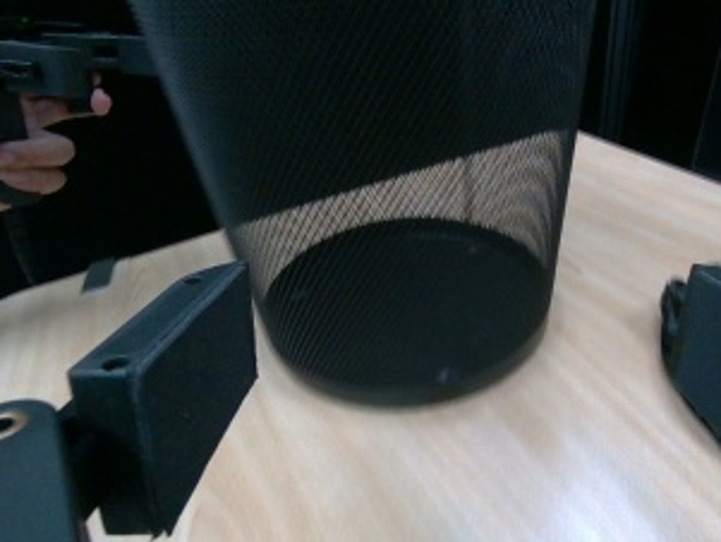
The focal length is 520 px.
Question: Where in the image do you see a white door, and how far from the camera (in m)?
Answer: No white door in view, so I can't say.

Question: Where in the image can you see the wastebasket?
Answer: (384, 185)

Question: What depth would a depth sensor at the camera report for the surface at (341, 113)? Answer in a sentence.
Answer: From the viewpoint of this photo, the surface at (341, 113) is 0.199 meters away.

